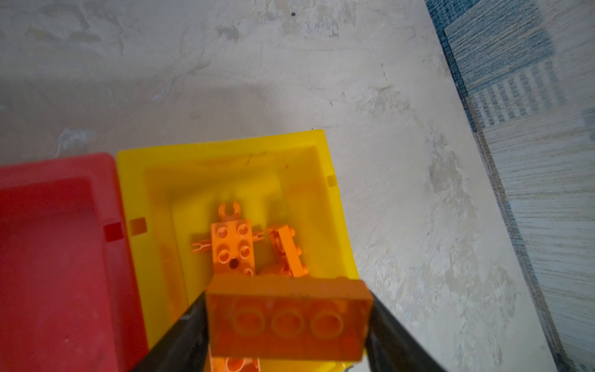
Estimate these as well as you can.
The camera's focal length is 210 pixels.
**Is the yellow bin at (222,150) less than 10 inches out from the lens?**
Yes.

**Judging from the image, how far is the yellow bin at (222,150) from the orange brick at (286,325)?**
distance from the yellow bin at (222,150) to the orange brick at (286,325) is roughly 3.3 inches

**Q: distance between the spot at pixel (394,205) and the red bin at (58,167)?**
The estimated distance from the red bin at (58,167) to the spot at pixel (394,205) is 11.8 inches.

